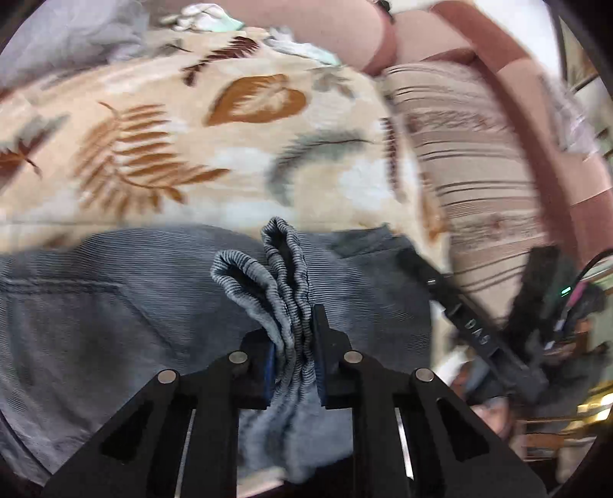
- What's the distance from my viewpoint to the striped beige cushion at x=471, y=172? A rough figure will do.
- 35 cm
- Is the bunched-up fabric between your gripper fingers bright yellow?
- No, the fabric between your gripper fingers is blue-grey.
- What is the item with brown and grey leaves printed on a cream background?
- It's a piece of leaf-patterned fabric, such as a blanket or sheet.
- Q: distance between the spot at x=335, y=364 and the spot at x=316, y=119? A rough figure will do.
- 33 cm
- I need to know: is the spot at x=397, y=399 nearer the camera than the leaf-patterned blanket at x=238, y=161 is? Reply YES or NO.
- YES
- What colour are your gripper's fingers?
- Black
